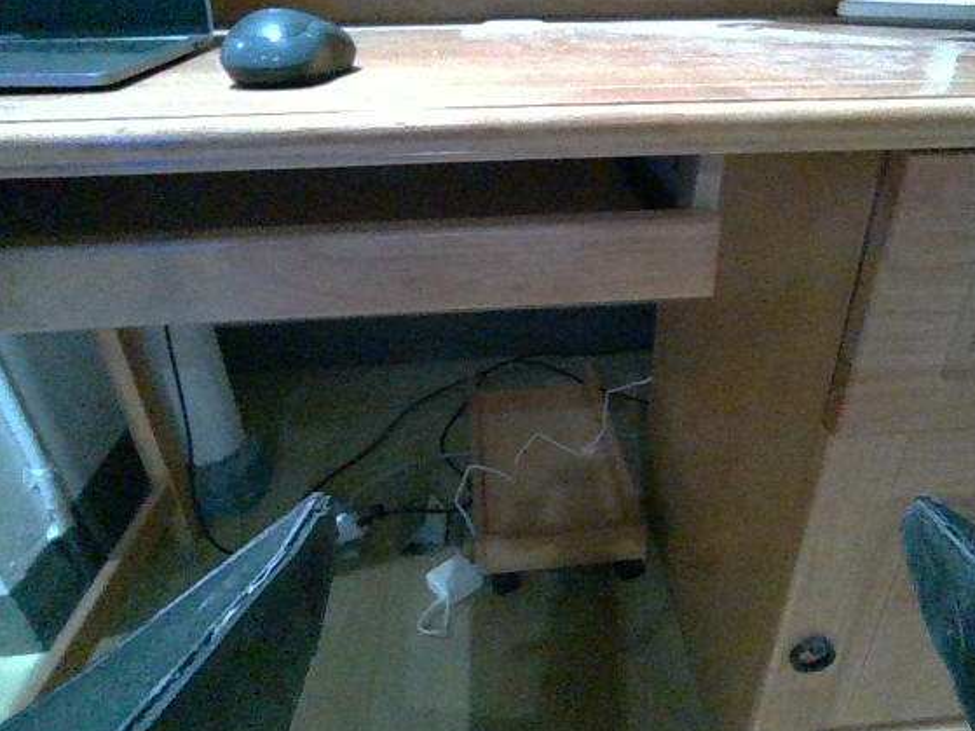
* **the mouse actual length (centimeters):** 7.8
